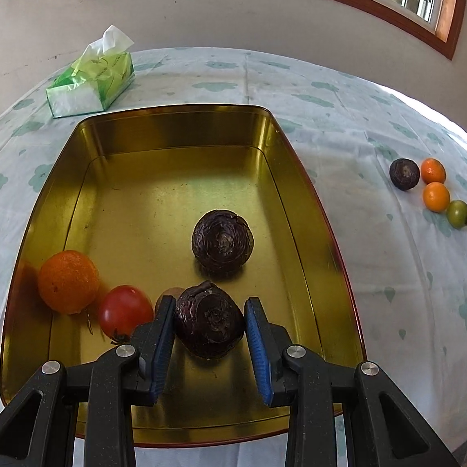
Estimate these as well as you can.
Query: Keeping the dark wrinkled fruit at pixel (209, 323) where it is, which way must the orange at pixel (68, 279) be moved to reach it, right or left?
Result: Right
Query: Is the dark wrinkled fruit at pixel (209, 323) less than 1.6 cm wide from edge to edge? Yes or no?
Result: No
Query: Look at the gold tray at pixel (132, 181). Is the orange at pixel (68, 279) farther from the camera than that, or closer?
Result: Closer
Query: What depth direction, closer to the camera or farther from it, takes the dark wrinkled fruit at pixel (209, 323) to the gold tray at pixel (132, 181)?
Result: Farther
